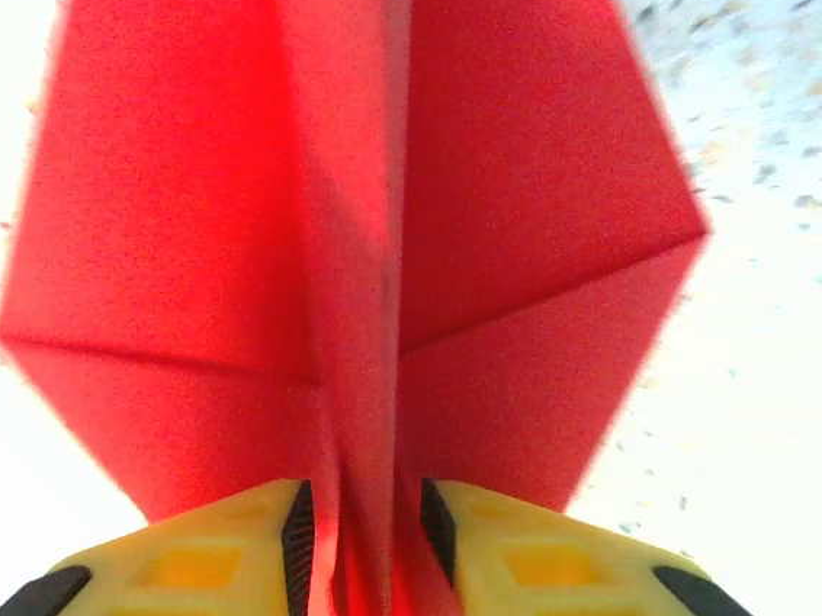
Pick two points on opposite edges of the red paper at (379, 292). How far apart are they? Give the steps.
Physical size: about 11.8 cm
Edge pixels: (5, 292), (673, 292)
Size in the image = 673 - 5 = 668 px
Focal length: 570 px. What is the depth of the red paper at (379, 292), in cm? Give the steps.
Distance from the camera = focal length * physical size / size in the image = 570 * 11.8 / 668 = 10.1 cm
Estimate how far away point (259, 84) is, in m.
0.096
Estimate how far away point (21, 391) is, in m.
0.109
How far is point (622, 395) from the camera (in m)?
0.100
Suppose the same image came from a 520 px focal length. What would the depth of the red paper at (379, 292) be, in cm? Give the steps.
Distance from the camera = focal length * physical size / size in the image = 520 * 11.8 / 668 = 9.2 cm
